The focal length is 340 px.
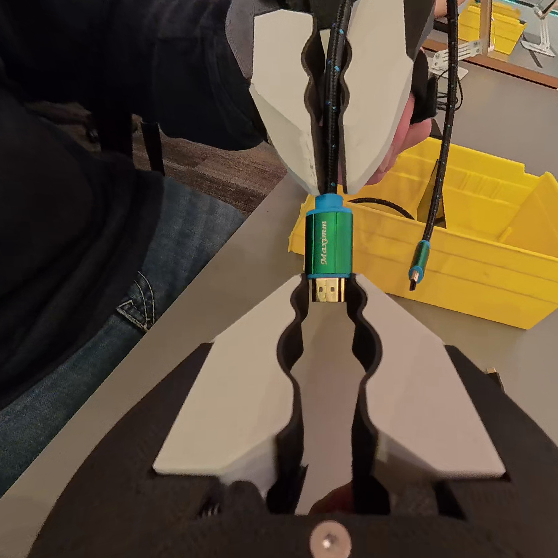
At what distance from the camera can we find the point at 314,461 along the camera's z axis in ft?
0.765

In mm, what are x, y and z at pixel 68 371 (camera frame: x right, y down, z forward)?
(-166, 78, 300)

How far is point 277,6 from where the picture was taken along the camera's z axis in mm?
166

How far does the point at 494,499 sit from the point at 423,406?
22mm

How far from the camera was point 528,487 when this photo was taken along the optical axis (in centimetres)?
5.1

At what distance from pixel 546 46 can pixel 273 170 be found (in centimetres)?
155.7

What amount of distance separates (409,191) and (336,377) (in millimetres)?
309

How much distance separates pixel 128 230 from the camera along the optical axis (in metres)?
0.370

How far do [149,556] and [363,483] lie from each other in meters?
0.219

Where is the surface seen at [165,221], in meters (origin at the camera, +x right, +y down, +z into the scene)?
(-0.117, -0.058, 0.404)

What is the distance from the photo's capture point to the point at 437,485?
5.5 centimetres

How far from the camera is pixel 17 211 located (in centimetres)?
26.7

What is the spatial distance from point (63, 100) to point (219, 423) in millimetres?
451

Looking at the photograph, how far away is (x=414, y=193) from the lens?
0.468 m

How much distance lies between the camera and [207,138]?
362mm

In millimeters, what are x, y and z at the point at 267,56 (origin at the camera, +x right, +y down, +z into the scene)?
(-2, -90, 152)

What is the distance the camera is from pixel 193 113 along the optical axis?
0.347 metres
